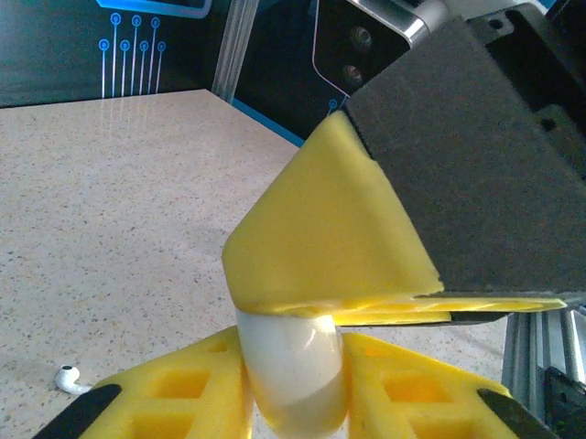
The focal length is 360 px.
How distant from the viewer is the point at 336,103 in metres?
0.70

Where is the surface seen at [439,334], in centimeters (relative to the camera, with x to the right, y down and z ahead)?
(17.6, 13.9, 42.7)

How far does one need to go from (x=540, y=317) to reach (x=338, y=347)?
0.60 metres

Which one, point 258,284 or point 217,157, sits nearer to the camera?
point 258,284

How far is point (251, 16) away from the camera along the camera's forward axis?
71.6 centimetres

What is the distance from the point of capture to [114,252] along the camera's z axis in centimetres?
35.8

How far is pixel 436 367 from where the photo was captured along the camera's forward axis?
0.07m

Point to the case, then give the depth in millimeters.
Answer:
(289, 352), 63 millimeters

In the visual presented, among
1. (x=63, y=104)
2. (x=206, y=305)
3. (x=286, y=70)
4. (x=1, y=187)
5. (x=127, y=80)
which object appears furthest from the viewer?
(x=286, y=70)

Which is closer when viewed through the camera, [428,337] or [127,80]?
[428,337]

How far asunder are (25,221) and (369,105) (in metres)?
0.40

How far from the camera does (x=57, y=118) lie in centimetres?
50.4

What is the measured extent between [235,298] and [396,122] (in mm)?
43

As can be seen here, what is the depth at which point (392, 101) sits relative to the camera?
0.197 feet

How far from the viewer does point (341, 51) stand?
13.8 cm

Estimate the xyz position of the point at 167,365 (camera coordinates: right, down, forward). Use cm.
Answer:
(-2.4, 2.8, 6.7)

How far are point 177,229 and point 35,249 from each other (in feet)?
0.45

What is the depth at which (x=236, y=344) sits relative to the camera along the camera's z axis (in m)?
0.08
